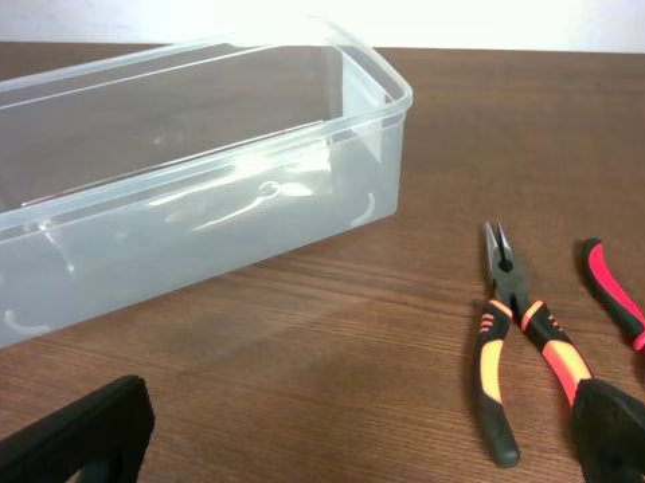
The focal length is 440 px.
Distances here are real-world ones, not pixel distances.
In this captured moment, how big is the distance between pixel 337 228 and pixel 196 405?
0.15 meters

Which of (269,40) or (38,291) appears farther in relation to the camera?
(269,40)

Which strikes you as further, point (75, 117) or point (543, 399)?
point (75, 117)

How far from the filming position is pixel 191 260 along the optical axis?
29.4 cm

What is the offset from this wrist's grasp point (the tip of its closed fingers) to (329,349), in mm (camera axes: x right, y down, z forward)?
(-3, 30, 167)

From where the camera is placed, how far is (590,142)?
375mm

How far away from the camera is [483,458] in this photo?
0.21 metres

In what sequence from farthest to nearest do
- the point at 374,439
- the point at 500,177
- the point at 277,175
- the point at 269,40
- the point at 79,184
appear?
the point at 79,184 → the point at 269,40 → the point at 500,177 → the point at 277,175 → the point at 374,439

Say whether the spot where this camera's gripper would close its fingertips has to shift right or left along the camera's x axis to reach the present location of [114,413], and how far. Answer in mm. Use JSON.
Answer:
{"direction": "left", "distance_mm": 47}

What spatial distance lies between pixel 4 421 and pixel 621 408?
11.99 inches

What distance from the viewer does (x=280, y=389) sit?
0.25m

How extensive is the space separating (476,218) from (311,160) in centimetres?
14.2

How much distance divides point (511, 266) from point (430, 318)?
0.06m

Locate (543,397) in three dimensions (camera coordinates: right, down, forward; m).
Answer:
(0.118, 0.084, 0.222)

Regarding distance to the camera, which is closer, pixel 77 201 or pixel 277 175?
pixel 77 201

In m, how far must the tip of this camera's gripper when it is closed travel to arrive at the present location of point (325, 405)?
0.15

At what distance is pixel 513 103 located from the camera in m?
0.44

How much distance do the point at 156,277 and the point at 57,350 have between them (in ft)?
0.25

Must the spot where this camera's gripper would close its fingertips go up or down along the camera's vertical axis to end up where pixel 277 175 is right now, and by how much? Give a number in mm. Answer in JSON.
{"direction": "up", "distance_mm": 74}

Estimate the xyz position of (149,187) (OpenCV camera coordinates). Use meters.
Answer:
(-0.092, -0.029, 0.242)

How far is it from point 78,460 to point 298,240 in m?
0.24

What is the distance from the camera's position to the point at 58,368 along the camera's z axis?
280 millimetres

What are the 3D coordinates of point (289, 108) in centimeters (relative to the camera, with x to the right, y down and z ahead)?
(-3.0, -12.5, 41.2)

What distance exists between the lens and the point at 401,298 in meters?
0.28

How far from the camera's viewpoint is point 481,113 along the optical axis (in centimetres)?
43.3

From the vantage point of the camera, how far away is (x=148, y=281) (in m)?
0.29

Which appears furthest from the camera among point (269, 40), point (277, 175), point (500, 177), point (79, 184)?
point (79, 184)
